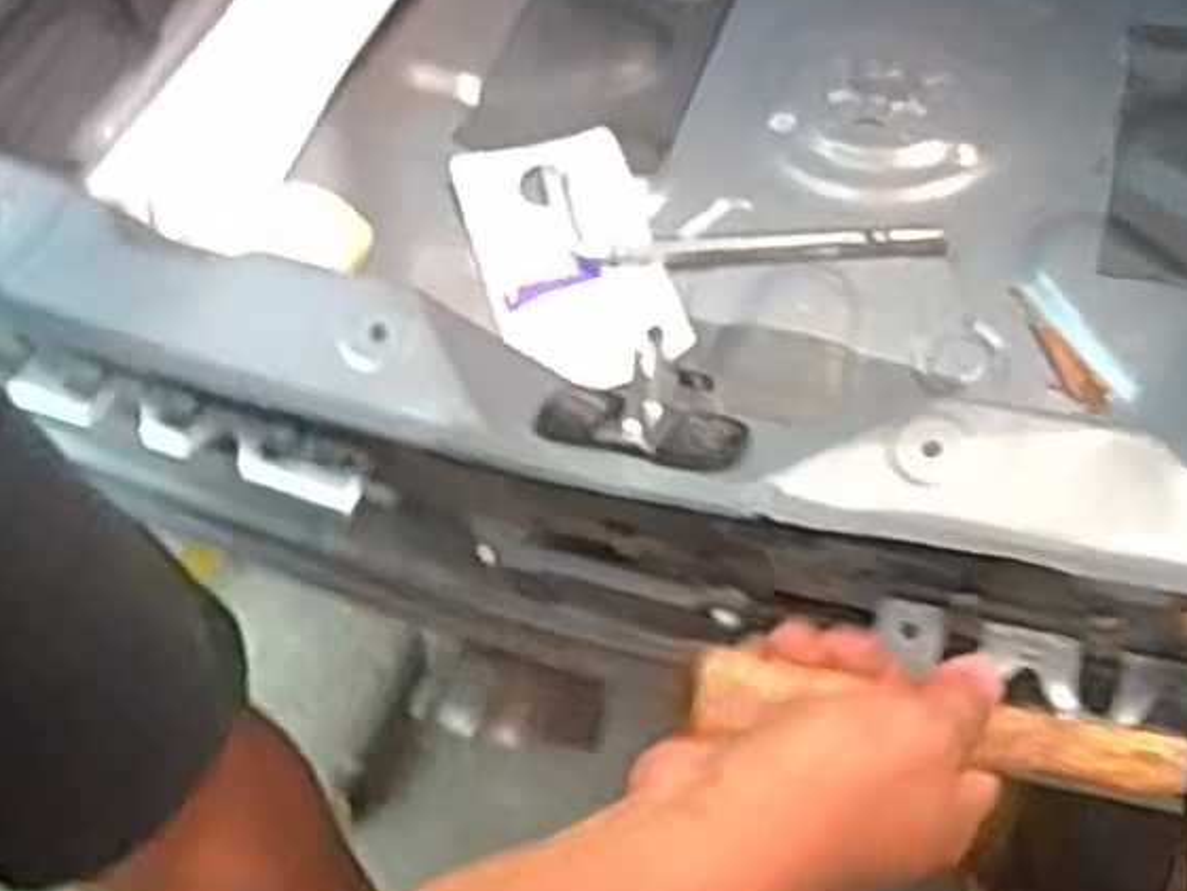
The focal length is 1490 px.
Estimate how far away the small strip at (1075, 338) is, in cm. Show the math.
Edge pixels: (1020, 282), (1119, 404)
Actual size ≈ 9.9 cm
Apparent size = √((1119 − 1020)² + (404 − 282)²) = 157 px
Depth = focal length × actual size / apparent size = 1490 × 9.9 / 157 = 94.0 cm
